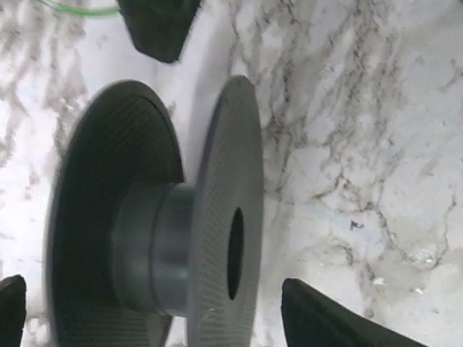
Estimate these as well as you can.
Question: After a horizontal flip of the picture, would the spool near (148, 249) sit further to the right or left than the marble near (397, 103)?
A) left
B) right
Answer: B)

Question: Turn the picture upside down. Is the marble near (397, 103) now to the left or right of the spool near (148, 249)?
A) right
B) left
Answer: B)

